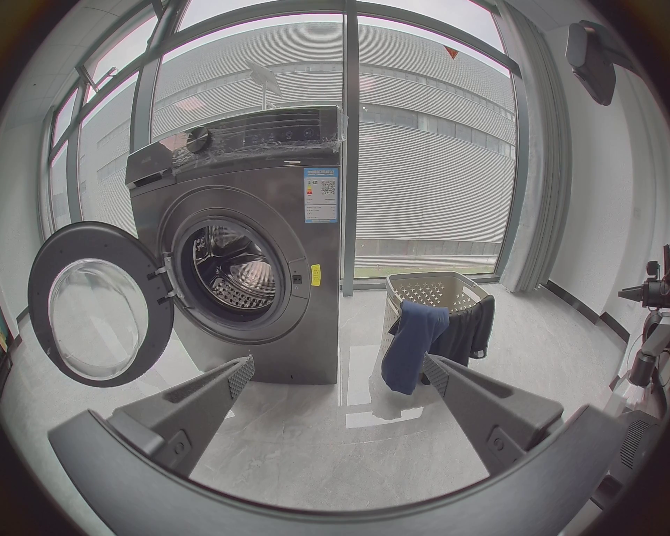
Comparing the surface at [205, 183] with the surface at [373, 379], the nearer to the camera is the surface at [205, 183].
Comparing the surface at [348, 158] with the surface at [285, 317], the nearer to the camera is the surface at [285, 317].
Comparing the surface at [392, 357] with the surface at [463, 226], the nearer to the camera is the surface at [392, 357].
